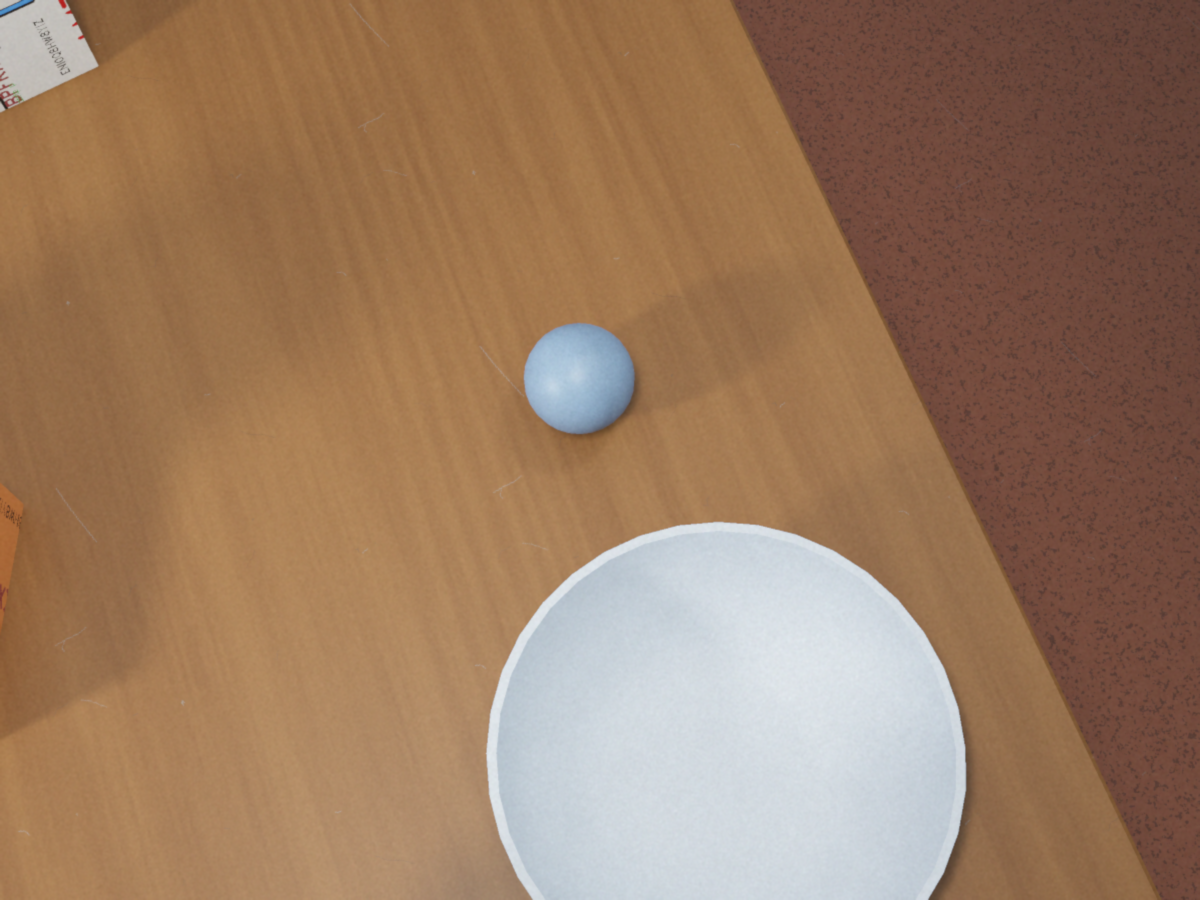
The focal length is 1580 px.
[INFO] pixel [273, 875] → the ball located at [579, 378] length: 20cm.
[INFO] pixel [763, 553]–the bowl located at [725, 729] distance: 6cm.
[INFO] pixel [664, 859] distance from pixel [920, 632]: 11cm.
[INFO] measured depth of the ball located at [579, 378]: 55cm.
[INFO] range to the bowl located at [725, 729]: 54cm.
[INFO] distance from camera to pixel [920, 632]: 52cm.
[INFO] straight-line distance pixel [859, 864] to pixel [249, 433]: 26cm.
[INFO] distance from camera to pixel [273, 875]: 53cm.
